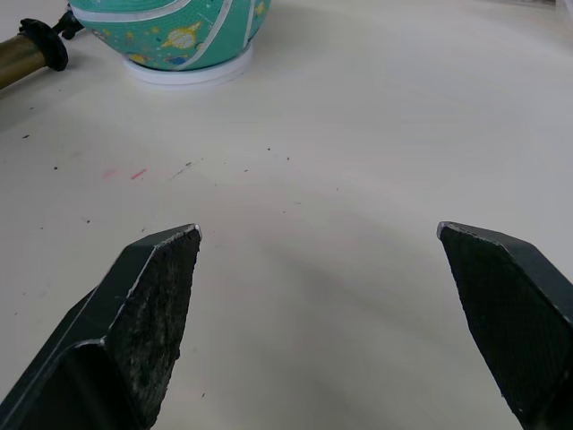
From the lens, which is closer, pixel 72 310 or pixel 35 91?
pixel 72 310

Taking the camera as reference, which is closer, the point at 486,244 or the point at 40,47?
the point at 486,244

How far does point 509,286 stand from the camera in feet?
0.23

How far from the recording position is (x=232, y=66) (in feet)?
1.00

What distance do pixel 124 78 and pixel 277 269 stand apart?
25.1 centimetres

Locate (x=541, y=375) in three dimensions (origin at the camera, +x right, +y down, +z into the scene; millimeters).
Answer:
(45, 30, 62)

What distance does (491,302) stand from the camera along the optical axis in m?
0.08

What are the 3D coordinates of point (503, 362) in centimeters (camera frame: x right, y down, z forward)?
(4.5, 3.2, 7.3)

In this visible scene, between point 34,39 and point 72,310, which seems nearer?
point 72,310

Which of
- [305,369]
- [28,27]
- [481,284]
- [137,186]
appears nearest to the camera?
[481,284]

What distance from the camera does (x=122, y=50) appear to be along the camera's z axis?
272mm

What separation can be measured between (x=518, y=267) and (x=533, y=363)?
1.8 centimetres

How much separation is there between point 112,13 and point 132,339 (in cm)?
25.0

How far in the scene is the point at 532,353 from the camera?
2.52 inches

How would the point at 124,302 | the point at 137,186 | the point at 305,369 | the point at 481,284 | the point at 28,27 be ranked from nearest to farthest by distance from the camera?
the point at 124,302, the point at 481,284, the point at 305,369, the point at 137,186, the point at 28,27

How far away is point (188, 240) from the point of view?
9.4cm

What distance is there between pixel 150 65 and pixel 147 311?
10.97 inches

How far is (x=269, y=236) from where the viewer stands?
17.9 centimetres

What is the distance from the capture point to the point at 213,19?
24.3cm

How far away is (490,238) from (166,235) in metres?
0.07

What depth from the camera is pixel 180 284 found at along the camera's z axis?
0.09 meters

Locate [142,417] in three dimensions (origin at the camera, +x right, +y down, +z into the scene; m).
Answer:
(-0.027, 0.038, 0.064)
